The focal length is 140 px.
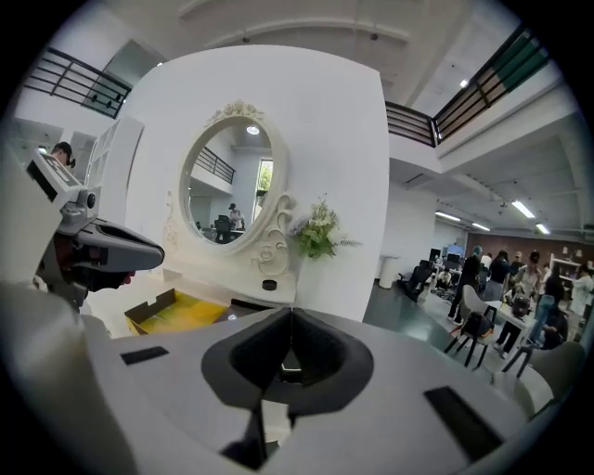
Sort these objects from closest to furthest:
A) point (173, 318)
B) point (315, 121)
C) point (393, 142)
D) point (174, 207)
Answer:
point (173, 318)
point (315, 121)
point (174, 207)
point (393, 142)

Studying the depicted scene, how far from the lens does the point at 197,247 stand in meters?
0.545

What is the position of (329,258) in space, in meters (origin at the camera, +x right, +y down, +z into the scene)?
(0.132, 0.068, 0.507)

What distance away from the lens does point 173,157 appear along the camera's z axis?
523 millimetres

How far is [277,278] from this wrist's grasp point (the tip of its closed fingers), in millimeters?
421

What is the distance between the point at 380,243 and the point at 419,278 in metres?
3.211

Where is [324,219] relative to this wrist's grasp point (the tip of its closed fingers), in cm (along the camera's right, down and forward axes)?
(9.1, -10.9, 26.5)

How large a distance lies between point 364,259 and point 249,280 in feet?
1.449

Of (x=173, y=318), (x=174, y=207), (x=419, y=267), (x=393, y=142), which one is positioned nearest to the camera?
(x=173, y=318)

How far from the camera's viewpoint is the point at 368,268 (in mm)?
508

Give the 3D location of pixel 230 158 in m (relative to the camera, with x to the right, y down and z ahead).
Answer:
(-0.287, -0.377, 0.558)

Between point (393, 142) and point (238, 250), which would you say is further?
point (393, 142)

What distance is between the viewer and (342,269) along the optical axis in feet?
1.672

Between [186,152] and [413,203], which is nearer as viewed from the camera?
[186,152]

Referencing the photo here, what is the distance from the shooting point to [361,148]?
1.549 ft

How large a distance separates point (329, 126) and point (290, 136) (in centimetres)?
17.1

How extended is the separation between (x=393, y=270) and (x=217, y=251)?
341.0cm

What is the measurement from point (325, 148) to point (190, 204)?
2.166ft

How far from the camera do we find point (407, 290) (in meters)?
2.528

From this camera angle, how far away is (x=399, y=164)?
1886 millimetres

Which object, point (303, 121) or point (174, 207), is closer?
point (303, 121)

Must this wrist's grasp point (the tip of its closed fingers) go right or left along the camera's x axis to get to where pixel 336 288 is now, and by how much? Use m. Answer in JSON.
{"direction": "right", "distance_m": 0.174}

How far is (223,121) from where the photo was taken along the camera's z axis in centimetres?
49.4

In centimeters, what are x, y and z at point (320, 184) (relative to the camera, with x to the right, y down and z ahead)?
(10.1, -20.7, 49.1)

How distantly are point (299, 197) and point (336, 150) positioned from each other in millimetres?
240

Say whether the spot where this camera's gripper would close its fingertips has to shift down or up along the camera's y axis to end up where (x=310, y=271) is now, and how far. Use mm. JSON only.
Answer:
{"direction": "down", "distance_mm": 58}

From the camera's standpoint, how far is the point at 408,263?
2891 mm
